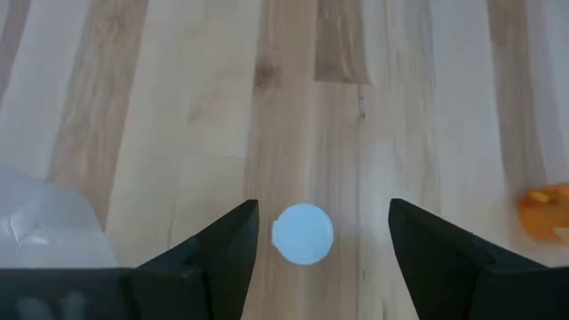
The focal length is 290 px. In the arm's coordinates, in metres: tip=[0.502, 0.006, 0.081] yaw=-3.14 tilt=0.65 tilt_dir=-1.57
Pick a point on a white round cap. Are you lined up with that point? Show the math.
White round cap: pixel (303, 229)
Where the gripper would land if it went straight down: (310, 215)
Error right in the image ≈ -0.003 m
Error up in the image ≈ -0.006 m
Image right, in the arm's axes = (cos(yaw), sin(yaw)) = (cos(-3.14), sin(-3.14)) = (-1.000, -0.002)
Image up, in the arm's axes = (-sin(yaw), cos(yaw)) = (0.002, -1.000)
Move = error right × image right + error up × image up = -0.003 × (-1.000, -0.002) + (-0.006) × (0.002, -1.000) = (0.003, 0.006) m
New position = tip + move = (0.502, 0.006) + (0.003, 0.006) = (0.505, 0.012) m
Length of the move = √(0.003² + 0.006²) = 0.007 m
Lined up (within 0.02 m)? 0.007 < 0.02, so yes
